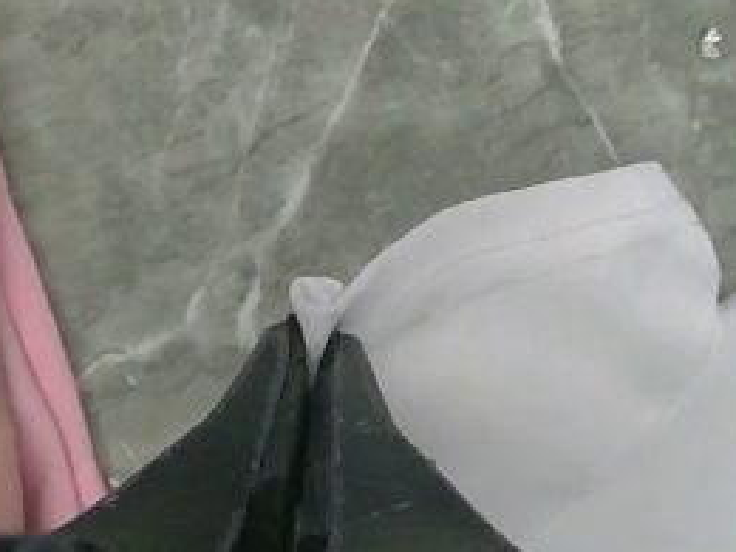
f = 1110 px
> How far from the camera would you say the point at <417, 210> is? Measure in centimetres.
35 cm
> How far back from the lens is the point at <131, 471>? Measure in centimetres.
31 cm
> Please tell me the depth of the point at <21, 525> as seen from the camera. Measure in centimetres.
26 cm
